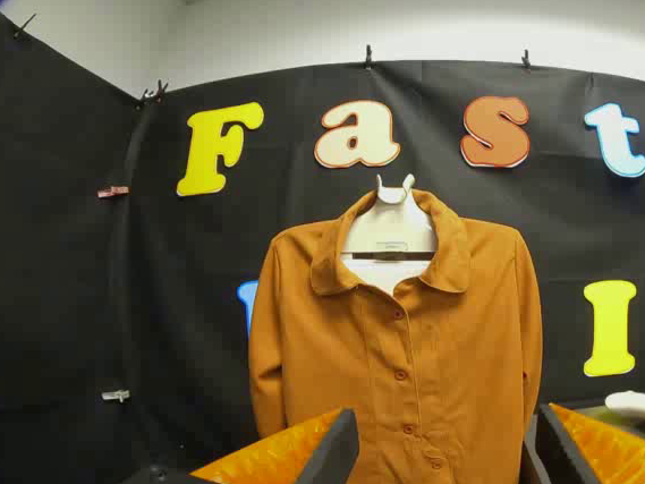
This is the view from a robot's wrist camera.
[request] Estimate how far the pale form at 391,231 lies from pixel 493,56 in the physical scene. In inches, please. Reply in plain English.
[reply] The Euclidean distance from pixel 493,56 to the pale form at 391,231 measures 36.5 inches.
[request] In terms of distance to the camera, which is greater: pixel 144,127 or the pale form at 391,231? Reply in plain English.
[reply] Of pixel 144,127 and the pale form at 391,231, the more distant from the viewpoint is pixel 144,127.
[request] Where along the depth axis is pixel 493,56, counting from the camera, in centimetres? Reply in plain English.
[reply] Pixel 493,56 sits 99.3 centimetres from the camera.
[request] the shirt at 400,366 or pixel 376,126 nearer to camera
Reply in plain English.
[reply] The shirt at 400,366 and pixel 376,126 differ in depth, and the closer of them is the shirt at 400,366.
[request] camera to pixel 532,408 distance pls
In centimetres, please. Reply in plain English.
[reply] Pixel 532,408 sits 41.6 centimetres from the camera.
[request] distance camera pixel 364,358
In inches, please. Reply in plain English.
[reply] Pixel 364,358 is at a depth of 19.3 inches.
